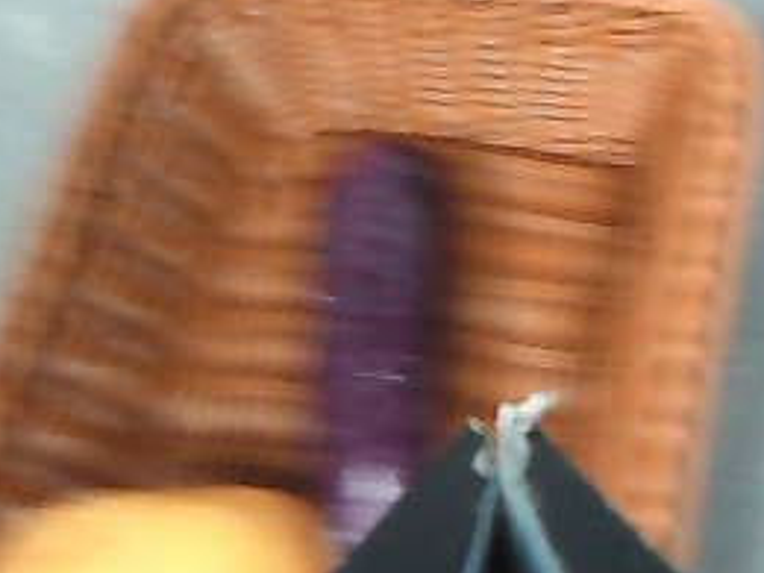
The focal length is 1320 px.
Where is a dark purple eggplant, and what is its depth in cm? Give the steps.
Location: (386, 195)
Edge pixels: (328, 345), (431, 349)
Size in pixels = √((431 − 328)² + (349 − 345)²) = 103 px
True size ≈ 2.9 cm
Distance = focal length × true size ÷ size in pixels = 1320 × 2.9 ÷ 103 = 37.2 cm
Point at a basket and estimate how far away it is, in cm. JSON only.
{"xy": [583, 101], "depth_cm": 40.0}
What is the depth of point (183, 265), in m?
0.404
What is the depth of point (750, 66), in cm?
35.7
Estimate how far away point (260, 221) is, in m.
0.424
